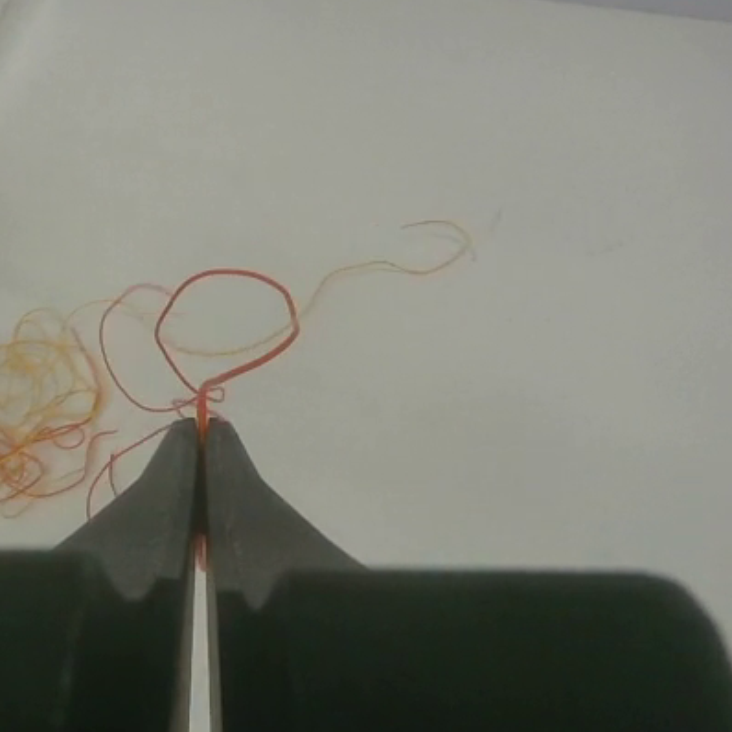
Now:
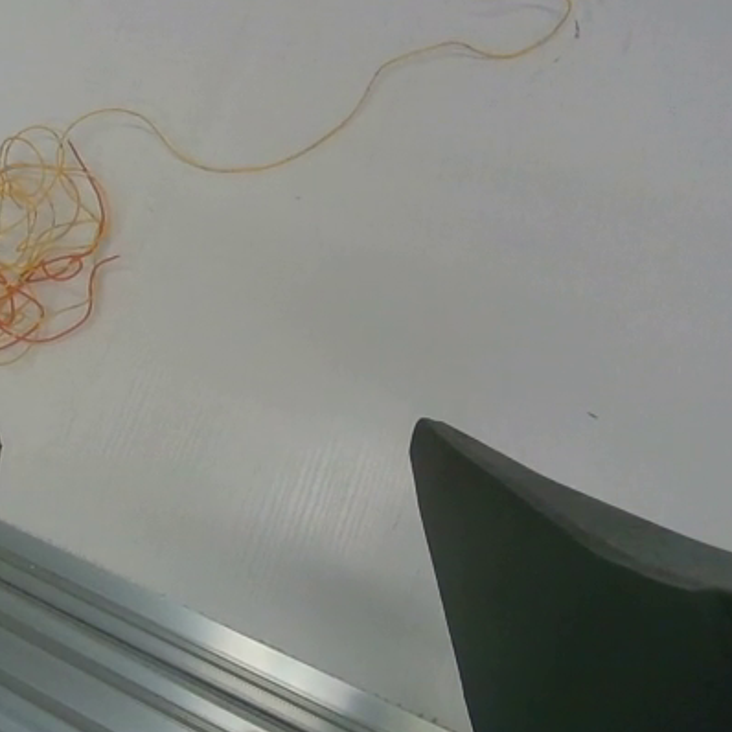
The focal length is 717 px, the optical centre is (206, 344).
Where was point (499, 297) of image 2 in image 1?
[420, 467]
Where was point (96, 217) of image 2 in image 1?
[92, 389]
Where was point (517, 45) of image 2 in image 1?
[430, 265]
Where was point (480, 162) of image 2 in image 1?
[404, 357]
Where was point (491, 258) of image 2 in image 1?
[414, 436]
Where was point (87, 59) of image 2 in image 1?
[86, 255]
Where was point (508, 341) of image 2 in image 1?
[428, 504]
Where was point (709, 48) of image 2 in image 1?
[570, 277]
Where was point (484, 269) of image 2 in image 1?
[408, 445]
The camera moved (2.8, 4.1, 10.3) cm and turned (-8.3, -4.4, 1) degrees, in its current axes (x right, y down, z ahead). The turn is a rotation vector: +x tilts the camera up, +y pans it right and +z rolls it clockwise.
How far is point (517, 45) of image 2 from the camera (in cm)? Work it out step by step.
Same point in image 1: (430, 265)
Lens distortion: small
With the camera's turn undone = (430, 265) rotated by (8.3, 4.4, -1) degrees = (497, 149)
Disparity in y = 149 - 45 = 104 px
Pixels from centre = 149 - 344 = -195 px
Depth = (focal length · move down - pixels from centre · move ahead) / disparity = (717 · 4.1 - (-195) · 10.3) / 104 = (2939.7 - (-2008.5)) / 104 = 4948.2 / 104 = 47.6 cm
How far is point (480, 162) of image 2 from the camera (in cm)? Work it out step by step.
Same point in image 1: (404, 357)
Lens distortion: small
With the camera's turn undone = (404, 357) rotated by (8.3, 4.4, -1) degrees = (466, 248)
Disparity in y = 248 - 162 = 86 px
Pixels from centre = 248 - 344 = -96 px
Depth = (focal length · move down - pixels from centre · move ahead) / disparity = (717 · 4.1 - (-96) · 10.3) / 86 = (2939.7 - (-988.8)) / 86 = 3928.5 / 86 = 45.7 cm
